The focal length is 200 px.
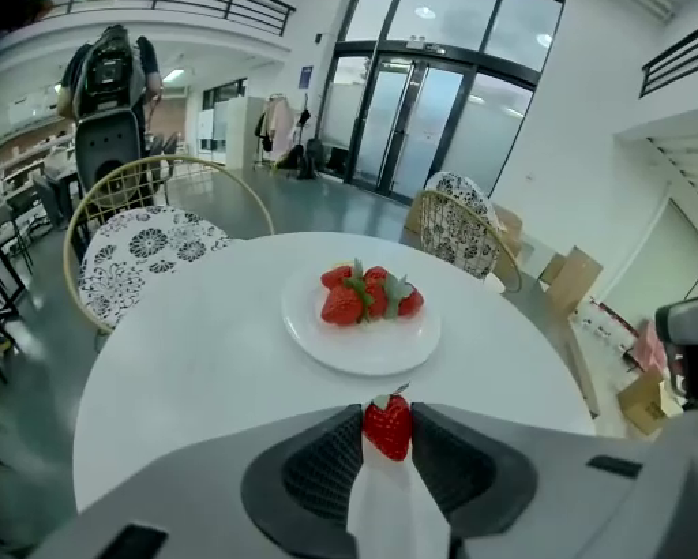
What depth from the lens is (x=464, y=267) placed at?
62.0 cm

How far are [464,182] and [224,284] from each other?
60.9 centimetres

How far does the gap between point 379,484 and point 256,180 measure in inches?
161.27

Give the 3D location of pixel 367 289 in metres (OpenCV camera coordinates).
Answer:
(0.015, 0.008, 0.171)

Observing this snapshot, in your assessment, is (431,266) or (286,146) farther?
(286,146)

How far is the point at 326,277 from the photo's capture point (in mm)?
196

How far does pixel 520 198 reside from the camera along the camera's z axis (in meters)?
2.147

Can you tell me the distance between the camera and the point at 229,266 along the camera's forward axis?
222mm

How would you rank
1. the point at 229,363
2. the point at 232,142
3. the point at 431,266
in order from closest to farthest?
1. the point at 229,363
2. the point at 431,266
3. the point at 232,142

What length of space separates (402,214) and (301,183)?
1833 millimetres

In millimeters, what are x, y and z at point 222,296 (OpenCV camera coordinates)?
(-119, 14, 184)

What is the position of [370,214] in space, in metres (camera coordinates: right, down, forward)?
(0.279, -0.911, 2.847)

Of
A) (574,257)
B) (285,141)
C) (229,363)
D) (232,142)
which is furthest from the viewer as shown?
(232,142)

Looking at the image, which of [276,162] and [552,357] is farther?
[276,162]

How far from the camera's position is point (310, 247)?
28.3 cm

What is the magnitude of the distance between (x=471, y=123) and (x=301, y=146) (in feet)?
9.149

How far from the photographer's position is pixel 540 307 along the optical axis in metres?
1.707

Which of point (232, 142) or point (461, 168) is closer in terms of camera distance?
point (461, 168)

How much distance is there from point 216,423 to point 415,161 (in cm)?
377.9

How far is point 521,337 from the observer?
0.202 metres

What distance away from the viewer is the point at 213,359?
133 millimetres

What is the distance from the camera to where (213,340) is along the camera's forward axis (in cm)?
14.5

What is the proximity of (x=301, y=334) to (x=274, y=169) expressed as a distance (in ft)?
14.071
